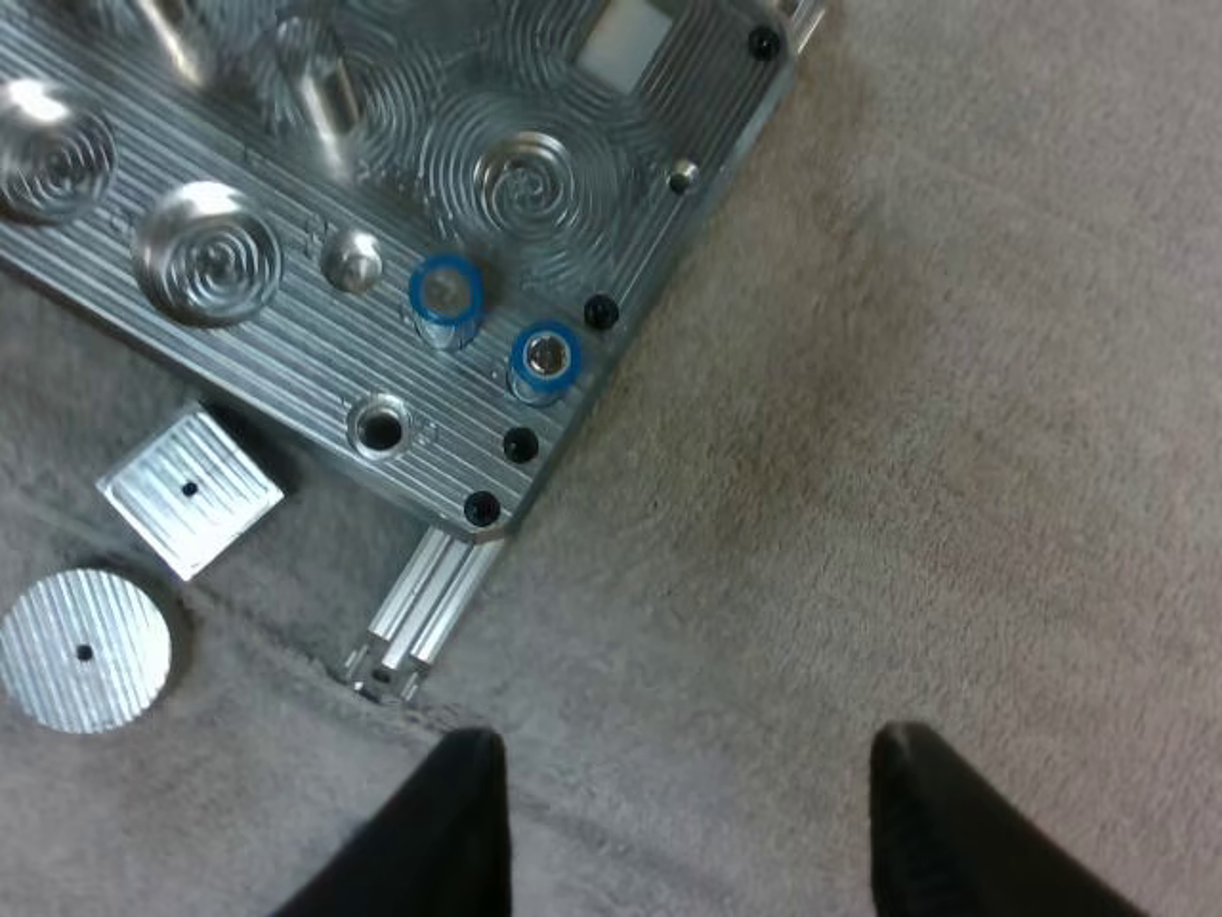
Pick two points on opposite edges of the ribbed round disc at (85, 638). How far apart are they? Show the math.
Actual size: about 4.9 cm
Edges: (85, 570), (85, 732)
Size in pixels = 732 - 570 = 162 px
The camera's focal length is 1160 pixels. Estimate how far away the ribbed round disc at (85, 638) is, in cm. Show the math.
Distance = focal length * actual size / size in pixels = 1160 * 4.9 / 162 = 35.1 cm
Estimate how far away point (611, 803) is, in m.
0.40
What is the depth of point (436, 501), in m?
0.34
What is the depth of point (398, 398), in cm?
33.7
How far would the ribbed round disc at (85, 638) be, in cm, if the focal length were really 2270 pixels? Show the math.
Distance = focal length * actual size / size in pixels = 2270 * 4.9 / 162 = 68.7 cm
